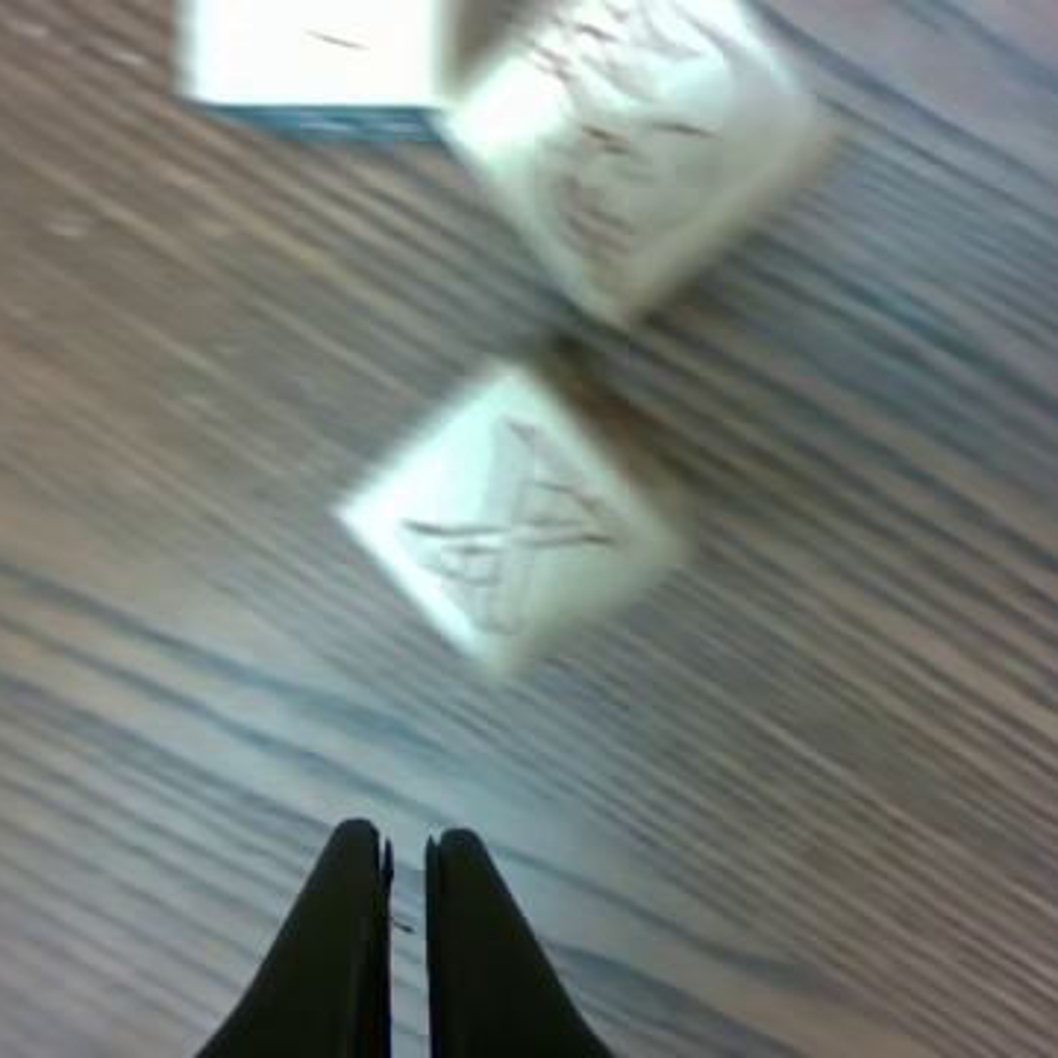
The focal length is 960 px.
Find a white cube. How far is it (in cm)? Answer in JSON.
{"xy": [515, 515], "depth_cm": 11.2}
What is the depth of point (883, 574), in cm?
13.2
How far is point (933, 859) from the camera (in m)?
0.139
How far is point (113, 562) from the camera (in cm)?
16.3
